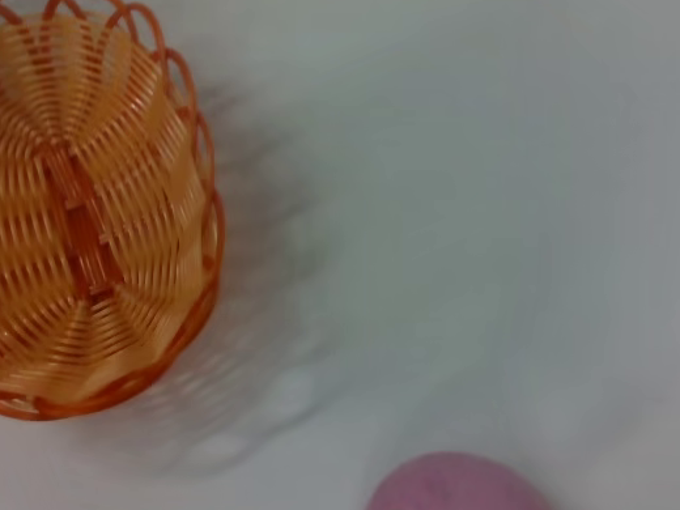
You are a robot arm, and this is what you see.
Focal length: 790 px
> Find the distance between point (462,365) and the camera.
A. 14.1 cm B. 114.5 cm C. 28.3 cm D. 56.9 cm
C
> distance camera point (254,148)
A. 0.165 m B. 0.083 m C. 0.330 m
C
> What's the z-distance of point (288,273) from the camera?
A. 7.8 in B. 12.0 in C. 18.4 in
B
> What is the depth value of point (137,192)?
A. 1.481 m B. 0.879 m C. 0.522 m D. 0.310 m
D
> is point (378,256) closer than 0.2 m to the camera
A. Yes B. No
B
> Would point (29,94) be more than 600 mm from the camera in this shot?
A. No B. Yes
A
